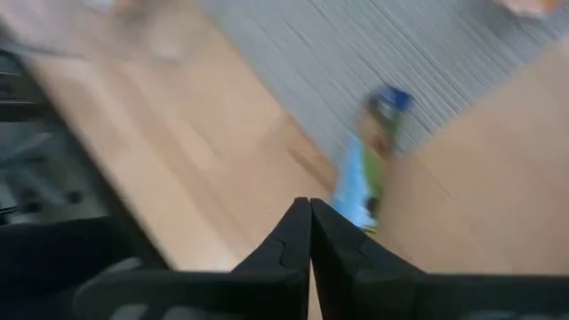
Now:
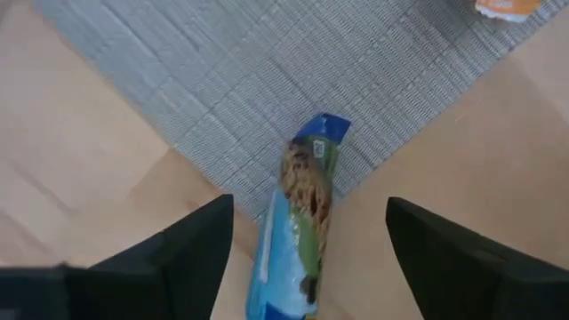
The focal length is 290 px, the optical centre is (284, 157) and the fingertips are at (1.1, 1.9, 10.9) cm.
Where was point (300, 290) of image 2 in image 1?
[364, 206]
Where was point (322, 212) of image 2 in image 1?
[385, 155]
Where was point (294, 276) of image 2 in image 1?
[359, 192]
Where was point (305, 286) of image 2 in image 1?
[368, 204]
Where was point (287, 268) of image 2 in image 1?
[354, 186]
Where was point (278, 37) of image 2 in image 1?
[367, 42]
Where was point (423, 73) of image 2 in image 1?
[477, 62]
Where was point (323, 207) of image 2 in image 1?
[386, 152]
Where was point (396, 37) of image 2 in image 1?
[456, 38]
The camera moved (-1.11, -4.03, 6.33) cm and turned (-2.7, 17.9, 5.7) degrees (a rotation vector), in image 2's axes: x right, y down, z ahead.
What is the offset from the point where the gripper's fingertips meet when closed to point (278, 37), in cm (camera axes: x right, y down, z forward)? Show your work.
In image 1: (367, 42)
Lens distortion: small
Corrected for the turn = (367, 42) rotated by (2.7, -17.9, -5.7) degrees = (263, 27)
Shift in x = 263 - 278 = -15 px
Pixels from centre = 263 - 284 = -21 px
Depth = (focal length * move right - pixels from centre * move ahead) / shift = (290 * (-1.11) - (-21) * 6.33) / (-15) = (-321.9 - (-132.93)) / (-15) = -188.97 / (-15) = 12.6 cm
Right of the camera = (x - centre x) * depth / focal length = (278 - 284) * 12.6 / 290 = -0.3 cm
Down from the camera = (y - centre y) * depth / focal length = (37 - 157) * 12.6 / 290 = -5.2 cm
Offset = (right, down, depth) - fingertips = (-0.3, -5.2, 12.6) - (1.1, 1.9, 10.9) = (-1.4, -7.1, 1.7) cm
Between the fingers? no
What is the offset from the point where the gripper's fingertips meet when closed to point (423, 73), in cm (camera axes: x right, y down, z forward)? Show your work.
In image 1: (477, 62)
Lens distortion: small
Corrected for the turn = (477, 62) rotated by (2.7, -17.9, -5.7) degrees = (359, 48)
Shift in x = 359 - 423 = -64 px
Pixels from centre = 359 - 284 = 75 px
Depth = (focal length * move right - pixels from centre * move ahead) / shift = (290 * (-1.11) - 75 * 6.33) / (-64) = (-321.9 - 474.75) / (-64) = -796.65 / (-64) = 12.4 cm
Right of the camera = (x - centre x) * depth / focal length = (423 - 284) * 12.4 / 290 = 5.9 cm
Down from the camera = (y - centre y) * depth / focal length = (73 - 157) * 12.4 / 290 = -3.6 cm
Offset = (right, down, depth) - fingertips = (5.9, -3.6, 12.4) - (1.1, 1.9, 10.9) = (4.8, -5.5, 1.5) cm
Between the fingers? no
